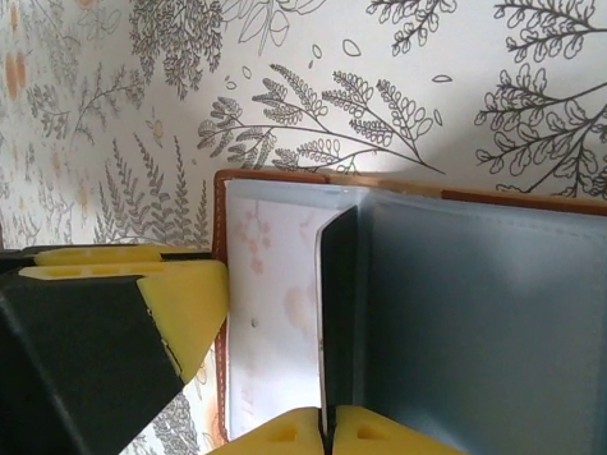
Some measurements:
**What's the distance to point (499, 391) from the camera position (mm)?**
95mm

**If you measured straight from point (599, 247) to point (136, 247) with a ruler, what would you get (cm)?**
15.3cm

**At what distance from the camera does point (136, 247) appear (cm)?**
18.6cm

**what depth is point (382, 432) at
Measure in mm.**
78mm

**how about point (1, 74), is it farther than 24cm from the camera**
yes

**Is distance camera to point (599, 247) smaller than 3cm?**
no

